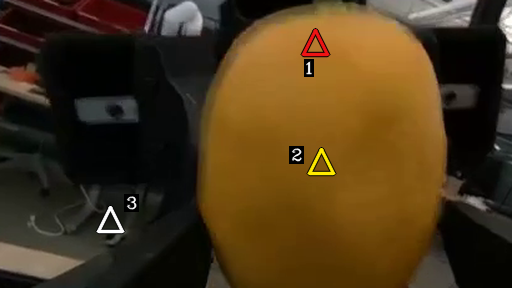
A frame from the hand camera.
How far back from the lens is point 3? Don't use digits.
ten feet
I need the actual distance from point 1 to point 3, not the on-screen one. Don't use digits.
ten feet
